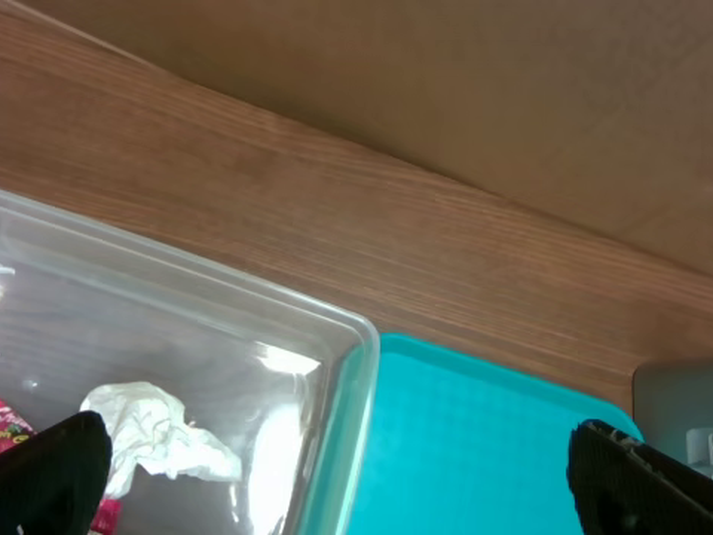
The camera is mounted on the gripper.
1. in the picture how much farther away point <302, 141> is than the crumpled white tissue located at <162, 431>
Give it in cm. Format: JSON
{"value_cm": 17.9}
2. Distance from camera to point <300, 121>: does it exceed 110 cm? Format: JSON
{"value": false}
3. please estimate depth for the large teal tray located at <489, 445>
Give it in cm. Format: JSON
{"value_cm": 42.6}
4. Point <272, 352> closer than 30 cm to the lens? Format: JSON
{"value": false}
5. How far from the camera would you say point <94, 327> is in cm? Format: JSON
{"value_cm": 36.2}
6. which one is more distant point <345, 396> or point <510, 242>
Format: JSON
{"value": "point <510, 242>"}
7. is point <229, 278> closer than 23 cm to the camera
Format: JSON
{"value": false}
